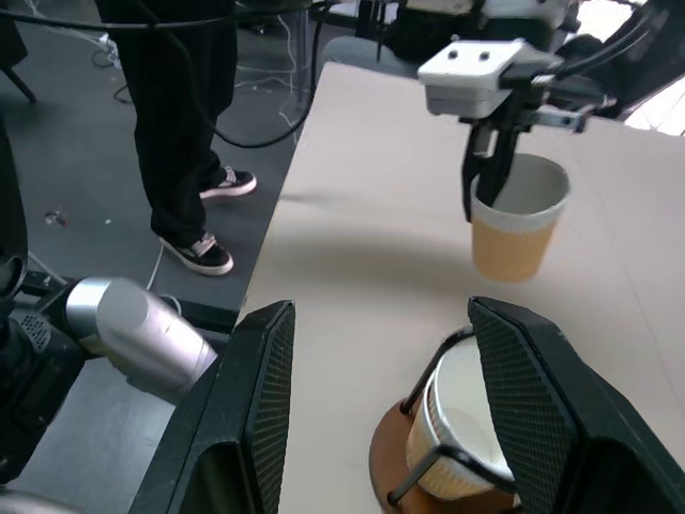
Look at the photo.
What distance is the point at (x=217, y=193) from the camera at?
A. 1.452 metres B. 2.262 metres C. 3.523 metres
A

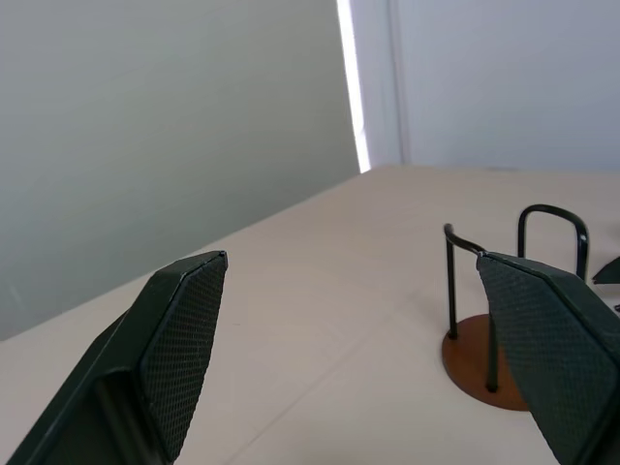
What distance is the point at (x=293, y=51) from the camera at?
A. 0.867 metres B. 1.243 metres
A

